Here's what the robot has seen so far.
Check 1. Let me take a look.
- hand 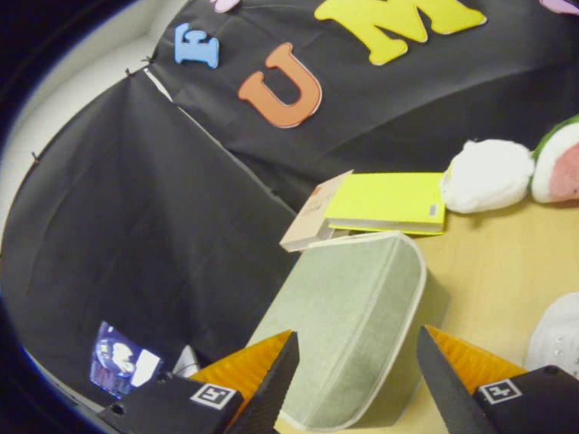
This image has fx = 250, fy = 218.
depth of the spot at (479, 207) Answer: Estimated at 32.7 cm.
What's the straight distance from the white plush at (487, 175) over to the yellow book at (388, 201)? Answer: About 22.1 cm.
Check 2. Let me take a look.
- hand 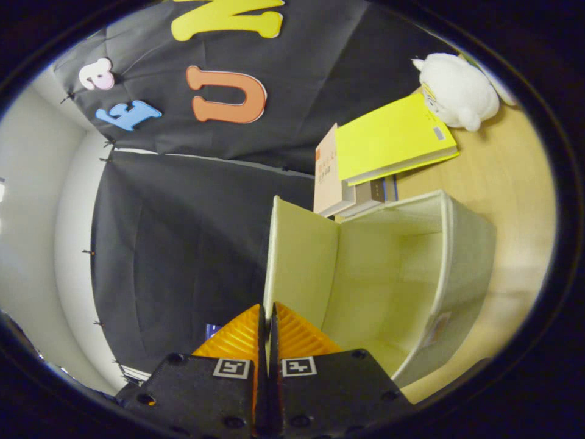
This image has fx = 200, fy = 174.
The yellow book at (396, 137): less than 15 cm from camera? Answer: No.
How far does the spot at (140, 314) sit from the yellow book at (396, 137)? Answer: approx 131.8 cm
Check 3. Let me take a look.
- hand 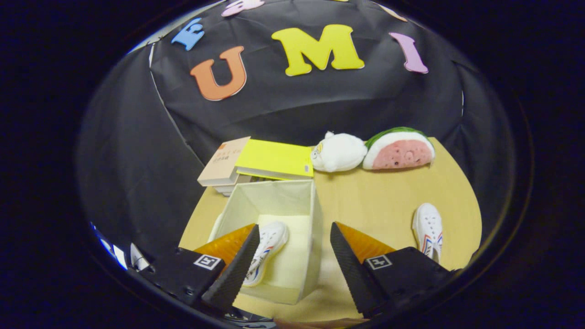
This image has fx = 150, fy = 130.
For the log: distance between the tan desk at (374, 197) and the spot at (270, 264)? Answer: Somewhere around 36.6 cm.
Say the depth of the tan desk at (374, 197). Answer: Estimated at 39.3 cm.
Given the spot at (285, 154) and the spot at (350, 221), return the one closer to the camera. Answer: Looks like the spot at (350, 221).
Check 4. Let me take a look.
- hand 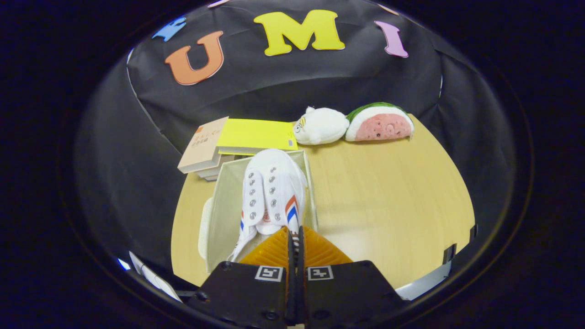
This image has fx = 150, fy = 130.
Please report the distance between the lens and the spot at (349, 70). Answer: Its depth is about 45.6 cm.
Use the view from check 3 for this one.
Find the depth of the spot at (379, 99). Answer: 54.0 cm.
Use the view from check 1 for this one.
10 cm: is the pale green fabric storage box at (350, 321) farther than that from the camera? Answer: Yes.
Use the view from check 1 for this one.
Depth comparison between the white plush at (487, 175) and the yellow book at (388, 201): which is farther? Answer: The more distant is the yellow book.
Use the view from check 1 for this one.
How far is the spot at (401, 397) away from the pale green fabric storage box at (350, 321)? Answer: approx 16.4 cm
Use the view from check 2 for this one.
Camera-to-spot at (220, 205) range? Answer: About 86.9 cm.
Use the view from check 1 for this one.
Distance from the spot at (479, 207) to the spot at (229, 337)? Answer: Roughly 101.5 cm in a straight line.
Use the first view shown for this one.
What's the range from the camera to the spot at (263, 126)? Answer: The camera is 84.9 cm from the spot at (263, 126).
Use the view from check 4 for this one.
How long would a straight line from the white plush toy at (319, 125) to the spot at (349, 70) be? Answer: Just about 40.3 cm.
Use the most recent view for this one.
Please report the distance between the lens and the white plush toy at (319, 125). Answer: 35.5 cm.
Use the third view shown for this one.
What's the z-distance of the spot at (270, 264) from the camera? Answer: Maybe 28.7 cm.
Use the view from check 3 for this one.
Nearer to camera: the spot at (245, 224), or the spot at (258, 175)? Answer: That's the spot at (245, 224).
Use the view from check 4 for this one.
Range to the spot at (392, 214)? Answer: Roughly 25.5 cm.
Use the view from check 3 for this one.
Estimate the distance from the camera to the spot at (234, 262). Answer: Approximately 7.3 cm.
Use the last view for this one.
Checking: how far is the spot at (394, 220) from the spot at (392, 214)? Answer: Straight line: 1.7 cm.
